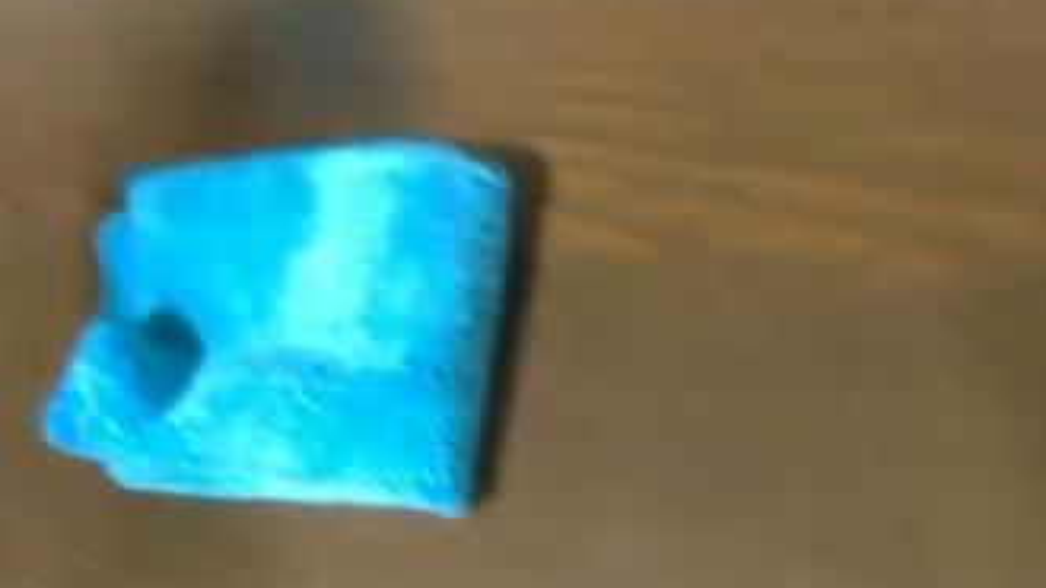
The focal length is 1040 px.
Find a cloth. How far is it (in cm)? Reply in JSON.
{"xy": [281, 363], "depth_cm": 33.5}
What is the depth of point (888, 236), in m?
0.309
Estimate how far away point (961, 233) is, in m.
0.301
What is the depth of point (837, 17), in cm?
34.3
